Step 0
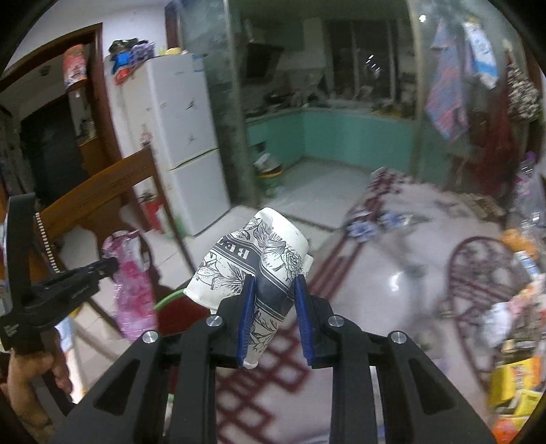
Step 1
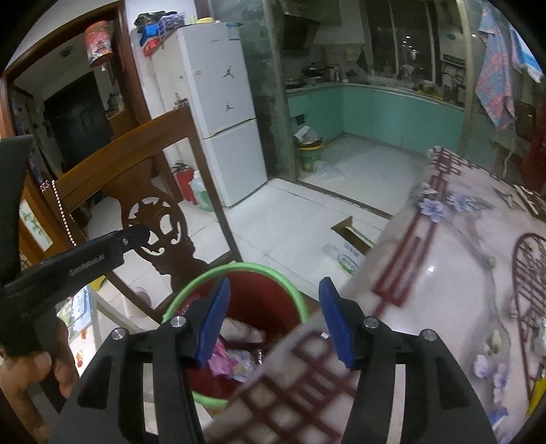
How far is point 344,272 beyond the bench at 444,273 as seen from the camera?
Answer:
2.9 ft
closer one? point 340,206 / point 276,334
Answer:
point 276,334
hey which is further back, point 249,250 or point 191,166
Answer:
point 191,166
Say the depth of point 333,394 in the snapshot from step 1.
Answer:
0.5 ft
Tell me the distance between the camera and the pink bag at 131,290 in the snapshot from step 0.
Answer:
0.7 ft
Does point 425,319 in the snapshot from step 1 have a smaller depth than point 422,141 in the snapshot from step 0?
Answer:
yes
